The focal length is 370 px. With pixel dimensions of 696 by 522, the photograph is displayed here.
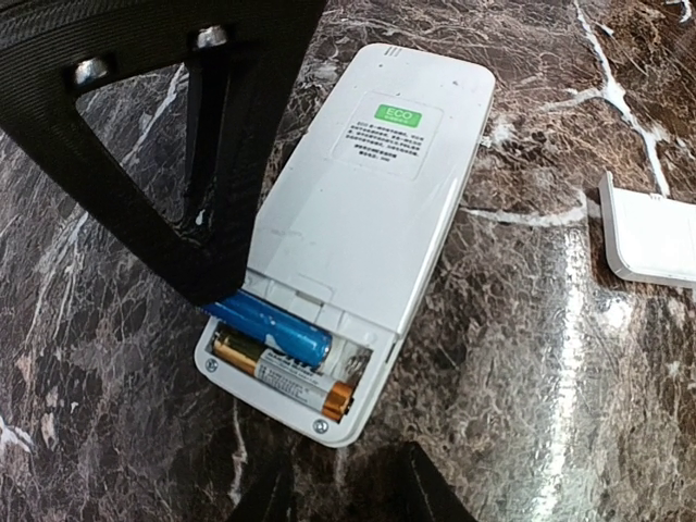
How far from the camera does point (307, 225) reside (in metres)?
0.107

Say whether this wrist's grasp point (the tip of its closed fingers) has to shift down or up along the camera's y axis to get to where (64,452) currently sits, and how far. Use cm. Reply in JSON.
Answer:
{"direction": "down", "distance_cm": 2.6}

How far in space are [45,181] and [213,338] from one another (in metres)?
0.167

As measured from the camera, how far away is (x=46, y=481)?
10.9 centimetres

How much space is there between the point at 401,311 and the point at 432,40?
131 mm

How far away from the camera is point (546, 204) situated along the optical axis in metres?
0.114

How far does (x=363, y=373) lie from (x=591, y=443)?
0.075 metres

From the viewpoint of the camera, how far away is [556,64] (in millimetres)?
134

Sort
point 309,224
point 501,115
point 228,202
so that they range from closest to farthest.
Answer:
point 228,202, point 309,224, point 501,115

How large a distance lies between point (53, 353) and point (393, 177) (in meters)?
0.159

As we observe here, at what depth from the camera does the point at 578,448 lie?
86 millimetres

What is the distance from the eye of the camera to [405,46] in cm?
15.1

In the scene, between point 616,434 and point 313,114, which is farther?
point 313,114

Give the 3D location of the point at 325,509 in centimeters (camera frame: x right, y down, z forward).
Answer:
(-0.4, 7.3, 9.4)

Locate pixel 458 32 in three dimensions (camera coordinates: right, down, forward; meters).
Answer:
(0.057, -0.110, 0.149)

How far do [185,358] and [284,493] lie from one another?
0.059 m

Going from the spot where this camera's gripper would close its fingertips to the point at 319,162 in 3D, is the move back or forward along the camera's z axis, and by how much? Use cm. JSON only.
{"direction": "forward", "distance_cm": 2.2}

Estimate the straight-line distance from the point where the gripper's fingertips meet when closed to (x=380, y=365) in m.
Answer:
0.029

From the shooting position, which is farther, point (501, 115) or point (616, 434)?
point (501, 115)

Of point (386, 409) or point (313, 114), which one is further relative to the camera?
point (313, 114)

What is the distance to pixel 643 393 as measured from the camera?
3.40 inches

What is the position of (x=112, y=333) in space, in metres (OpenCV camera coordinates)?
(-0.089, 0.028, 0.127)

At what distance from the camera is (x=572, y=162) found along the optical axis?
11.7 centimetres

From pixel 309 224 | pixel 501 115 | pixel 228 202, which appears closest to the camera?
pixel 228 202

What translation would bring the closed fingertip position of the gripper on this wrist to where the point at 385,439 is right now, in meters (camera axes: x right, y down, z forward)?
(0.011, -0.003, 0.006)

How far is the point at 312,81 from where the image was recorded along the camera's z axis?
15.1 cm
